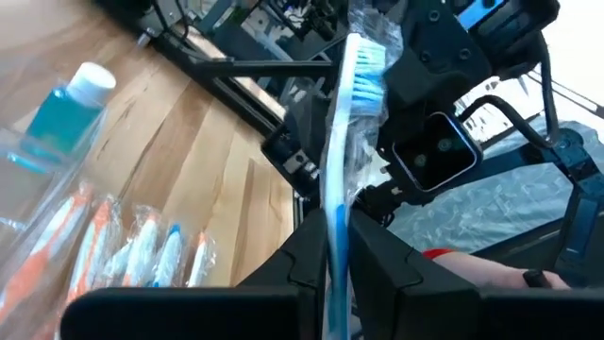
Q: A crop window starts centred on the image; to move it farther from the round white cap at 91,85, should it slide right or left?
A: Right.
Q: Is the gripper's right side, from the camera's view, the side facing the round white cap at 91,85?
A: No.
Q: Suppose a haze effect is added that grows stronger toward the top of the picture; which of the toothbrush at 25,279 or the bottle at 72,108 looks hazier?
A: The bottle.
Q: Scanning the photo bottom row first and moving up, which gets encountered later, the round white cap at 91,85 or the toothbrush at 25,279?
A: The round white cap.
